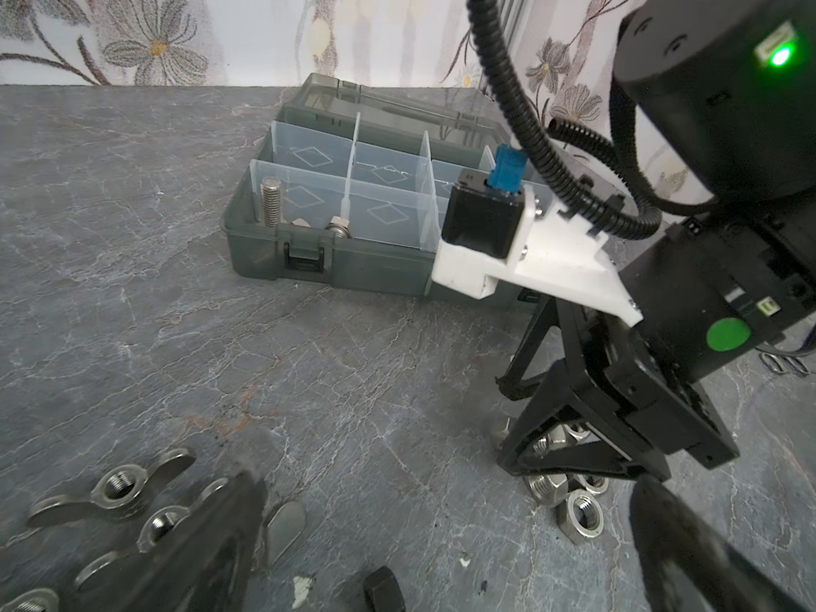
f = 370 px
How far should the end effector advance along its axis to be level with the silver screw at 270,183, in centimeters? About 20.8 centimeters
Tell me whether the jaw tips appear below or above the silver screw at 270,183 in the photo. Below
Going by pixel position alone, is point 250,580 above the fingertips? No
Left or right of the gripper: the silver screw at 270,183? Left
